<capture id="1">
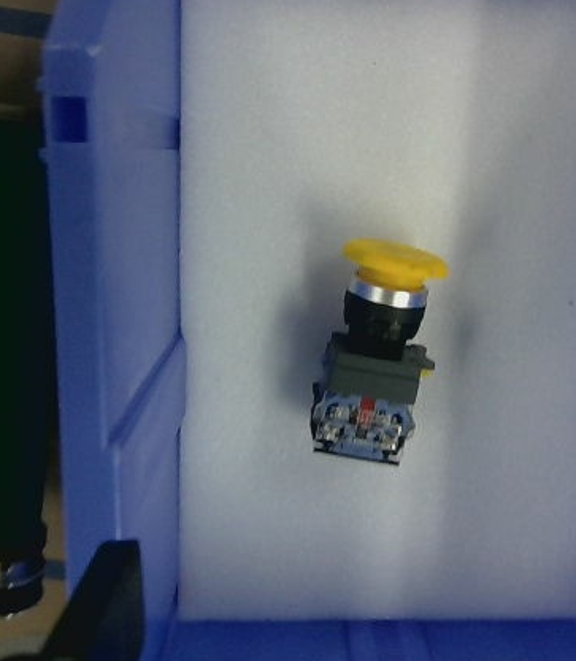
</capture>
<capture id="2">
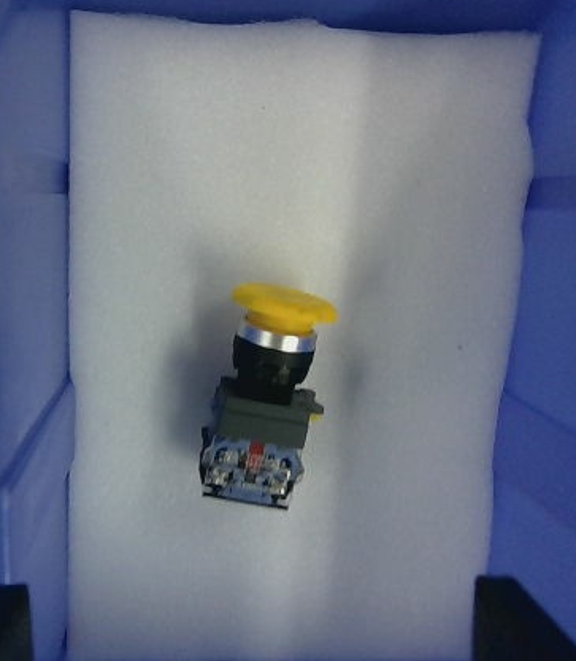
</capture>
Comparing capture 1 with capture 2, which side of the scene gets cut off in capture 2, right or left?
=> Left
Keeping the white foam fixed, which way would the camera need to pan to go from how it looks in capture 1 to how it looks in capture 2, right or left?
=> Right
